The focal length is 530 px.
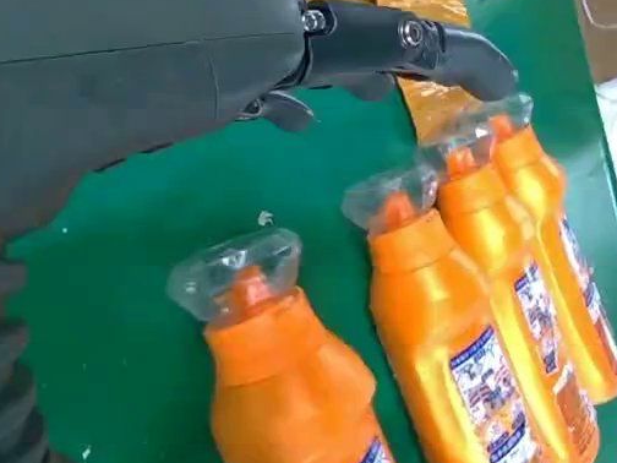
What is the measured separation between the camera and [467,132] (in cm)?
38.2

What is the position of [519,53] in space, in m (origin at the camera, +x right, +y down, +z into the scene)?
(0.236, -0.200, 0.563)

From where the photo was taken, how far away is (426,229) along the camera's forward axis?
0.317 meters

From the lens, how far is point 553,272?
0.411 meters

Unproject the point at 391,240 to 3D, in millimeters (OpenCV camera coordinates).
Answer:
(51, 6, 318)

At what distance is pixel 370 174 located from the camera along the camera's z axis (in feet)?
1.227

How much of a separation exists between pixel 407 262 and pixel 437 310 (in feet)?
0.114

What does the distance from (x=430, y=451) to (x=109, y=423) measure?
0.201m

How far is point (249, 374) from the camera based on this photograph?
232 mm

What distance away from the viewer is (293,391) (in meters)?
0.230

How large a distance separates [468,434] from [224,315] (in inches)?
7.25

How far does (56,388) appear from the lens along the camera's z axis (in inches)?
8.93

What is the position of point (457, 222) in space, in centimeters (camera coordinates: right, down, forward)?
(10.8, -0.7, 37.1)

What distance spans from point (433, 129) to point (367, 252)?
12.9 cm

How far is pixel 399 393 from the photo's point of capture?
35.7cm

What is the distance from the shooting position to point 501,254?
36.5cm
